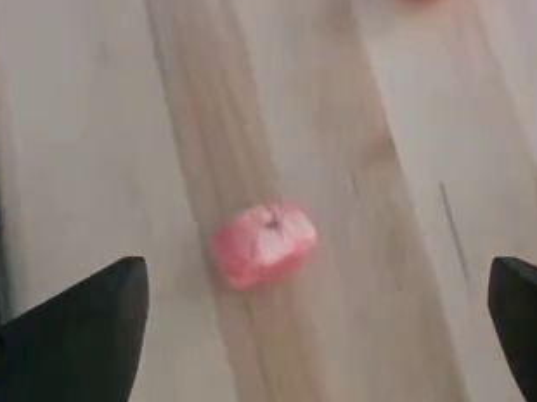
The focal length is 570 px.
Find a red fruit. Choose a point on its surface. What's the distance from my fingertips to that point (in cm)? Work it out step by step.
Where the fingertips would meet: at (335, 283), depth ≈ 10.9 cm
Red fruit: at (262, 245), depth ≈ 17.4 cm
Ahead = object depth − fingertip depth = 17.4 − 10.9 = 6.5 cm
Right of the fingertips ≈ -1.6 cm
Down from the fingertips ≈ -0.1 cm
Distance = √(ahead² + right² + down²) = √(6.5² + (-1.6)² + (-0.1)²) = 6.7 cm
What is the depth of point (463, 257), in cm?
19.3
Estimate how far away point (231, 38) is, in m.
0.216
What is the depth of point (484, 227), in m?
0.195
